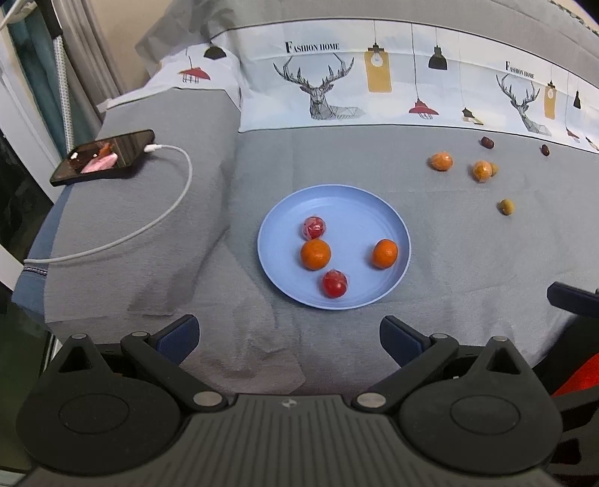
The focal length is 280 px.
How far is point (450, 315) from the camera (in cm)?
29.8
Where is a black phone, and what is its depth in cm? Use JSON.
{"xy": [102, 157], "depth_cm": 27.2}
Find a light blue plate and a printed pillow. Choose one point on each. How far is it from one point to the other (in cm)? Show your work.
Light blue plate: pixel (378, 209), depth ~ 38.4 cm
Printed pillow: pixel (374, 82), depth ~ 56.5 cm
Gap in the image plane ~ 35.5 cm
Depth gap = 56.5 - 38.4 = 18.1 cm
Total distance = sqrt(gap in the image plane**2 + depth gap**2) = sqrt(35.5**2 + 18.1**2) = 39.8 cm
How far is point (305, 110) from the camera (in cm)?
58.4
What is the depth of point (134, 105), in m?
0.371
